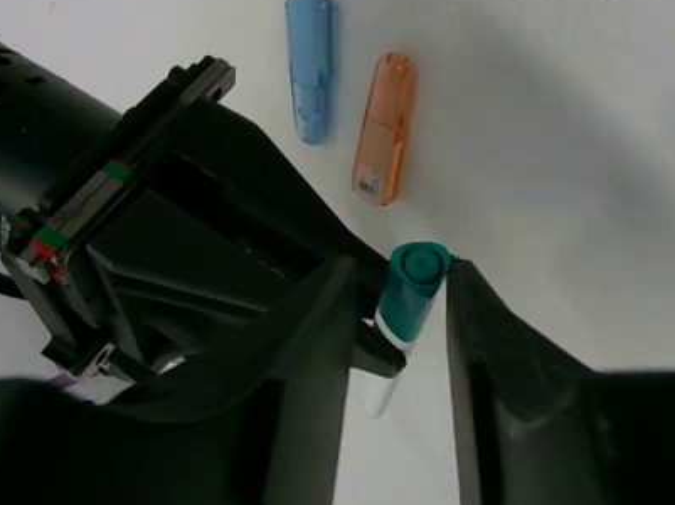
Operator: A curtain is raised over the photo from its bottom edge. Which of the blue highlighter at 308,12 or the orange highlighter at 387,118 gets covered first?
Robot: The orange highlighter
Operator: A scan reads the image's pixels row by row starting from the bottom. Which does it reach first, the blue highlighter at 308,12 or the orange highlighter at 387,118?
Robot: The orange highlighter
